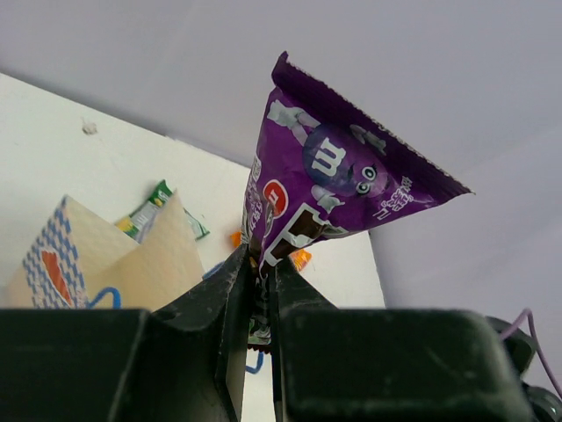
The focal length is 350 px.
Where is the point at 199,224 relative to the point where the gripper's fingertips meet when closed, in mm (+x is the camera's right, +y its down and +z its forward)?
(-139, 3, 520)

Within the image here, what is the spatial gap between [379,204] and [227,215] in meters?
0.671

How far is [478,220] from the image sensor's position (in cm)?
90.9

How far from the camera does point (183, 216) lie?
1.191ft

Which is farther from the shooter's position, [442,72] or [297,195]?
[442,72]

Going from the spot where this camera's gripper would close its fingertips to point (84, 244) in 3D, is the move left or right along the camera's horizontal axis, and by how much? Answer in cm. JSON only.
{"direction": "left", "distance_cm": 15.9}

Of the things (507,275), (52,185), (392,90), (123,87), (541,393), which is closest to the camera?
(541,393)

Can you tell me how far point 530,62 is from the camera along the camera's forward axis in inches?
25.95

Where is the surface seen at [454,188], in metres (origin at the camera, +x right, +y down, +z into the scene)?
(0.053, -0.008, 0.100)

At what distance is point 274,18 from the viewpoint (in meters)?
0.545

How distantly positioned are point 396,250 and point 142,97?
0.835 metres

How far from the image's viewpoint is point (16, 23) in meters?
0.516

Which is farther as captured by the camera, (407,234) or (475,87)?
(407,234)

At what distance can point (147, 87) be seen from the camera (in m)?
0.644

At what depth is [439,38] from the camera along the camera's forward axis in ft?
1.964

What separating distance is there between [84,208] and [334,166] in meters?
0.266

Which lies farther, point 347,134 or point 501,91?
point 501,91

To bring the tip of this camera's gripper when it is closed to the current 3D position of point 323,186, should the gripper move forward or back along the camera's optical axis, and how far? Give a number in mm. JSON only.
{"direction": "back", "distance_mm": 43}

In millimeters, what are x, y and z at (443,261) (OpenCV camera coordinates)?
(473, 131, 956)

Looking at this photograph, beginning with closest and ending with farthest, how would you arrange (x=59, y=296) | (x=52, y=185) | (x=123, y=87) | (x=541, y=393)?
1. (x=59, y=296)
2. (x=541, y=393)
3. (x=52, y=185)
4. (x=123, y=87)

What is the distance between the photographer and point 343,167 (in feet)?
0.345

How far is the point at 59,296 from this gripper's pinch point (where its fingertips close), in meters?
0.276

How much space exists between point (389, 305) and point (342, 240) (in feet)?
0.863

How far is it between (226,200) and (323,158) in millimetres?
685

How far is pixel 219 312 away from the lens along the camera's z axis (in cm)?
7.7

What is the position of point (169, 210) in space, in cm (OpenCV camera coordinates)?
(-11.1, -0.4, 36.7)

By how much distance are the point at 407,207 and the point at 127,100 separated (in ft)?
2.244
